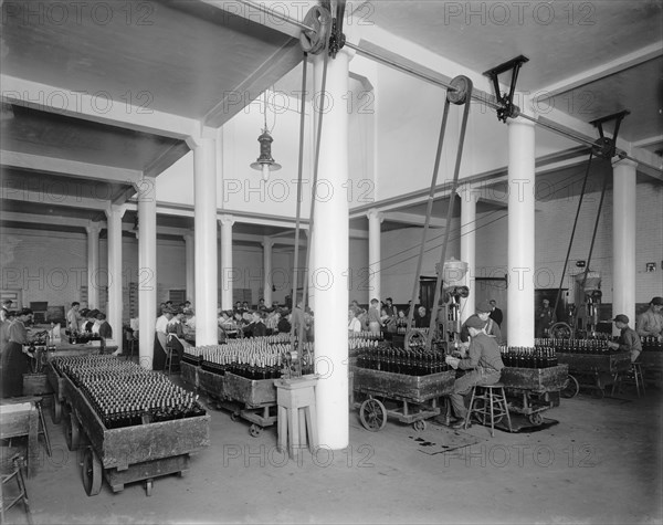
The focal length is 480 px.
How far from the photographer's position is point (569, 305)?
14602 millimetres

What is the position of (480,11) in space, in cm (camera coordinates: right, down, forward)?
(194, -328, 632)

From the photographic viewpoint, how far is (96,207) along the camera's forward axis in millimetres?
14125

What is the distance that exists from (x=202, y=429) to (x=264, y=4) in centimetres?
466

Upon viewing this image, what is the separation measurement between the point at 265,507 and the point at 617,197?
10219 millimetres

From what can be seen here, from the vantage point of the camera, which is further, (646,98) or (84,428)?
(646,98)

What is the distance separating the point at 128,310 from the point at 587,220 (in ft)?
58.3

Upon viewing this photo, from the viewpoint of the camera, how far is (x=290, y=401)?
537cm

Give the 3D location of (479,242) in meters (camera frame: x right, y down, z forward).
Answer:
(5.44, -0.73, 17.83)

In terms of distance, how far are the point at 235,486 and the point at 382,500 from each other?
1398mm

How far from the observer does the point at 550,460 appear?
5.25 meters

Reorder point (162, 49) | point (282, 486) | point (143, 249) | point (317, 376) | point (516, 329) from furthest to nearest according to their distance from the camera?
point (143, 249) > point (516, 329) > point (162, 49) > point (317, 376) > point (282, 486)

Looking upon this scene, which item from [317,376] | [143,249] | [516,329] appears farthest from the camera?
[143,249]

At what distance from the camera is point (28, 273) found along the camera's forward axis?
18516 mm

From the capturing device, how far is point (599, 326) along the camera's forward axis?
12602 millimetres

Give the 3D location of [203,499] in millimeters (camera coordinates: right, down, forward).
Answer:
(-1141, 2114, 4324)

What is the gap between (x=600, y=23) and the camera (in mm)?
6621

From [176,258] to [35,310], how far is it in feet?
19.7

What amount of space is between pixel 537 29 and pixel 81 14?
235 inches

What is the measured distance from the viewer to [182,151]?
10508 millimetres

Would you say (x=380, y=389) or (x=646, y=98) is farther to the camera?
(x=646, y=98)

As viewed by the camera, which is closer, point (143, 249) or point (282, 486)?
point (282, 486)

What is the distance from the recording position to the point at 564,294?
15039 mm
